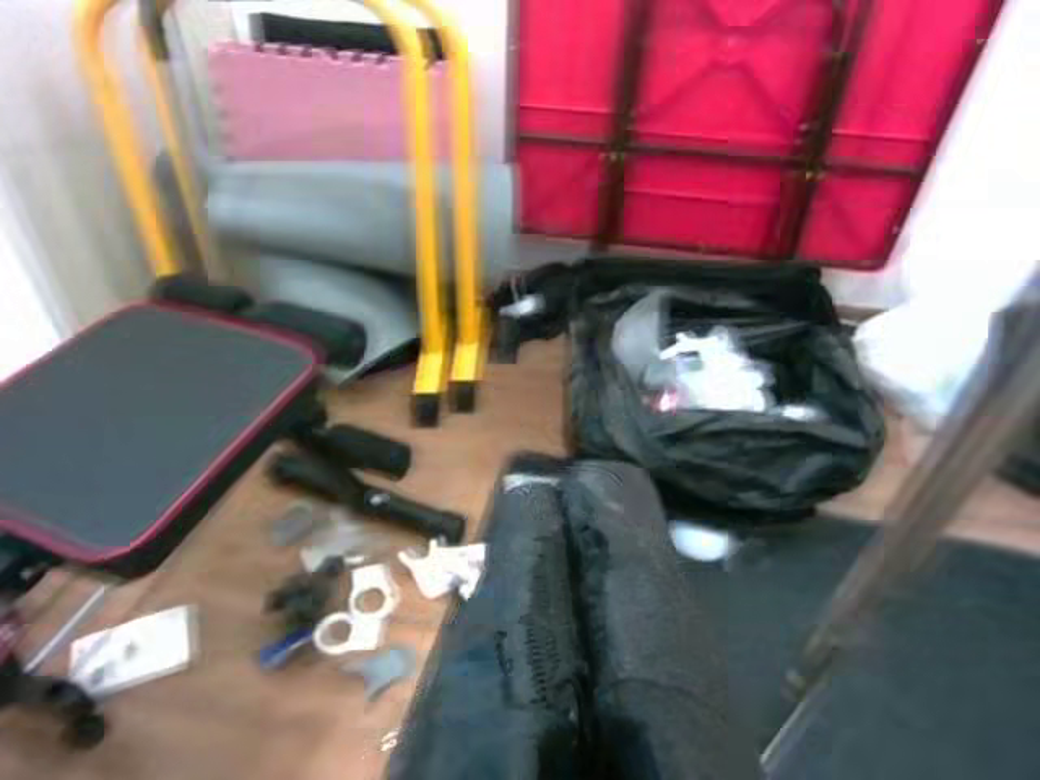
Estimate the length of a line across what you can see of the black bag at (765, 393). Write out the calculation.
True span ~ 47.7 cm
Opposite edges: (570, 387), (874, 397)
Span in pixels = sqrt((874 - 570)**2 + (397 - 387)**2) = 304 px
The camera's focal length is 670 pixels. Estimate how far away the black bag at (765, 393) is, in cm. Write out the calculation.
Distance = focal length * true span / span in pixels = 670 * 47.7 / 304 = 105.1 cm
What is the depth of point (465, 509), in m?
1.110
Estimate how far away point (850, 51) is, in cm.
117.3
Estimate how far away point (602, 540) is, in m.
0.079
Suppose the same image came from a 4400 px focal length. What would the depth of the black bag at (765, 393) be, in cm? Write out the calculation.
Distance = focal length * true span / span in pixels = 4400 * 47.7 / 304 = 690.4 cm
